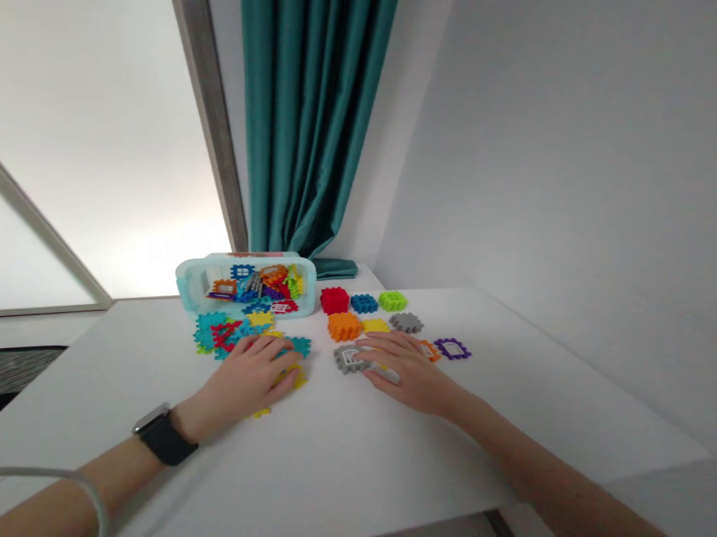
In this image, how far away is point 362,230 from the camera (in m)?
1.19

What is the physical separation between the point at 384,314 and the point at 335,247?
2.772 ft

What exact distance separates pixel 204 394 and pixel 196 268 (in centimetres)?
28.1

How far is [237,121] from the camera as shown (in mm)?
711

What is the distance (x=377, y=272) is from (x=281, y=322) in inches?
32.92

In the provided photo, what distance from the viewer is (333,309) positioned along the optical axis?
0.49 metres

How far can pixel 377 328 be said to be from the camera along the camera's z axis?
1.569 ft

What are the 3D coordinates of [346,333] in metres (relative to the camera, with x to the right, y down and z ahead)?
(-0.023, 0.160, 0.433)

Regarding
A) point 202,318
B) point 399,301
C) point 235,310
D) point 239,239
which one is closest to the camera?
point 202,318

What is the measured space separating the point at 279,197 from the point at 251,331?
0.62 m

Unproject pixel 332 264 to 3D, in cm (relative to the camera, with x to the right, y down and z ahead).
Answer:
(-13.6, -2.5, 119.4)

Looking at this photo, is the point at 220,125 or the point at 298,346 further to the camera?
the point at 220,125

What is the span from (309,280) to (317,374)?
210 mm

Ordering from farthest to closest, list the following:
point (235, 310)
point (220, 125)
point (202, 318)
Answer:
point (220, 125) > point (235, 310) > point (202, 318)

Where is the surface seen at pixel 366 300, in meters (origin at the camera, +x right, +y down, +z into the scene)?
(0.017, 0.100, 0.544)

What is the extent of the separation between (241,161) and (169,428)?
0.97 metres

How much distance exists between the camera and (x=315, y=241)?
110.5cm

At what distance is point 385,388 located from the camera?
0.32m

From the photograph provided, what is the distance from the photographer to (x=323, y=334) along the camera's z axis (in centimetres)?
45.5

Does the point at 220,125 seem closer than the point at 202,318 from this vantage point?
No

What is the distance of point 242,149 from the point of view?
77.1cm

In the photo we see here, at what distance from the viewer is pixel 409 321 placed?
0.49 meters
